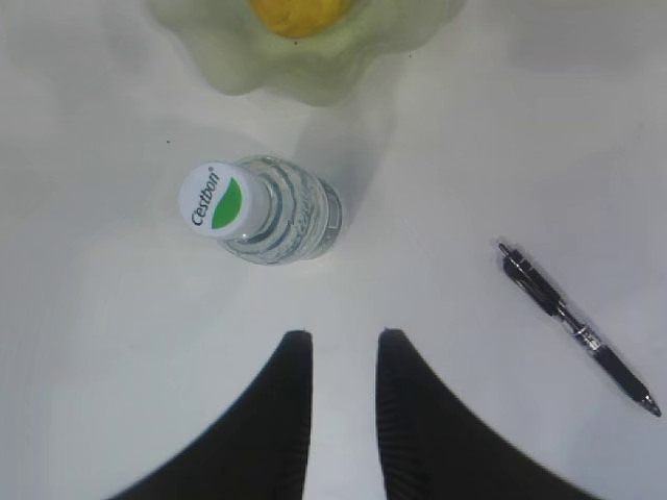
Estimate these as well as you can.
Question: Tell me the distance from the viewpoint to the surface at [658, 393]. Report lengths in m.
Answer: It's 0.339 meters away.

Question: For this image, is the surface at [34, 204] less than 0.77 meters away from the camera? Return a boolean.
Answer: true

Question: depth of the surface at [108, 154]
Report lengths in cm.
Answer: Maybe 41.1 centimeters.

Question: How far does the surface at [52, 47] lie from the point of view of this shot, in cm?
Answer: About 42.1 centimeters from the camera.

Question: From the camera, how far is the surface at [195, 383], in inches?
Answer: The depth is 15.6 inches.

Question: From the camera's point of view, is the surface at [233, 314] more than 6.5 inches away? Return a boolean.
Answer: true

